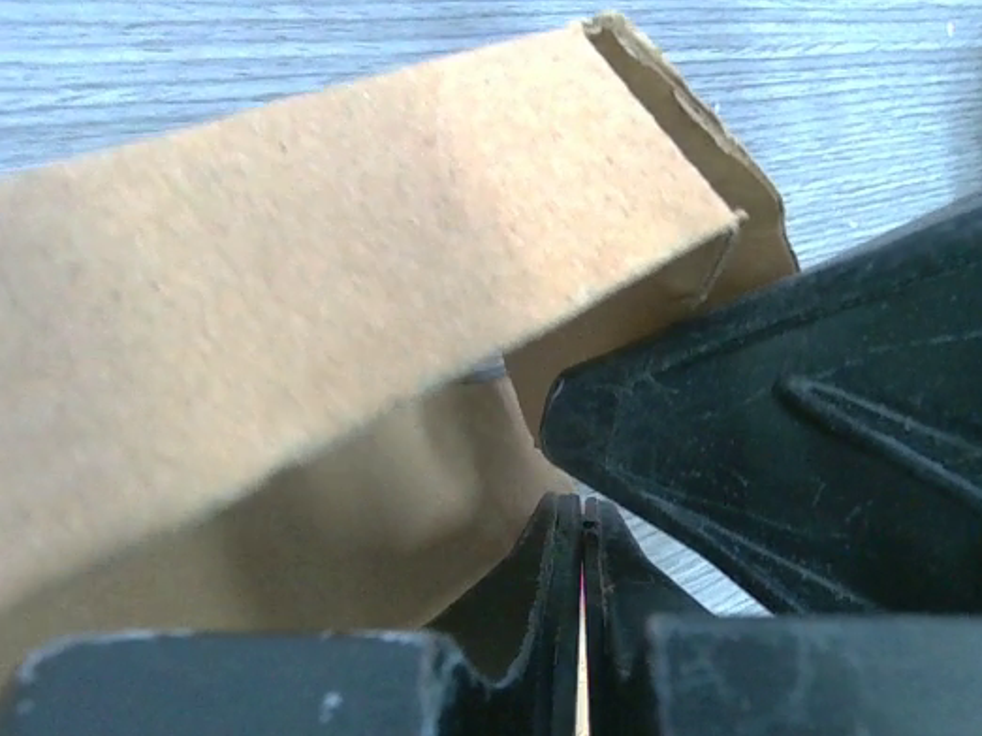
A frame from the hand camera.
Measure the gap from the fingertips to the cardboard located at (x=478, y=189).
I'd put it at 8.6 cm.
